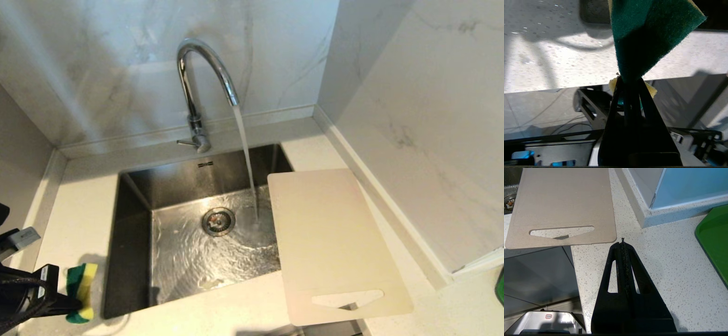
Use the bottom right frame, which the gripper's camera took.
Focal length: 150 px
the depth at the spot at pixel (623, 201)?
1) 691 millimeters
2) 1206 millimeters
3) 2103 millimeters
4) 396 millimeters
4
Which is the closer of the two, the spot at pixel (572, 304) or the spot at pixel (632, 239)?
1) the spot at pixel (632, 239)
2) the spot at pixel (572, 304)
1
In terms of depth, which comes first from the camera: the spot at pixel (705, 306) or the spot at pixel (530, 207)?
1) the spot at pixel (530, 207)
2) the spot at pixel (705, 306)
2
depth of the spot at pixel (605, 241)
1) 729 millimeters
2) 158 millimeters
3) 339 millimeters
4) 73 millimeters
3
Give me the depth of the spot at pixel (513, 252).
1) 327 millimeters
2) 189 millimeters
1
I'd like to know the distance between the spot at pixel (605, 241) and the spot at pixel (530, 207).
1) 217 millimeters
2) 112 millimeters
1
